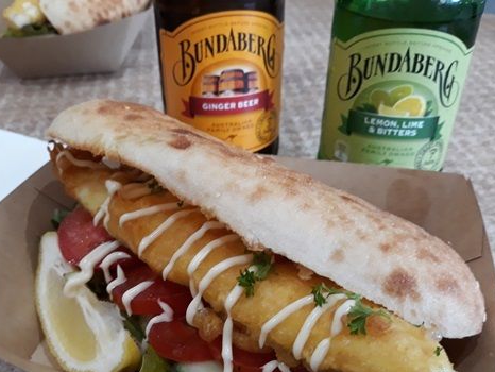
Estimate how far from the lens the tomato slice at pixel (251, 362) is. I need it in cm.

36.3

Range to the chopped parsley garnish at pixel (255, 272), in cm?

36.3

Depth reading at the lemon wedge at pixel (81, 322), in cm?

40.5

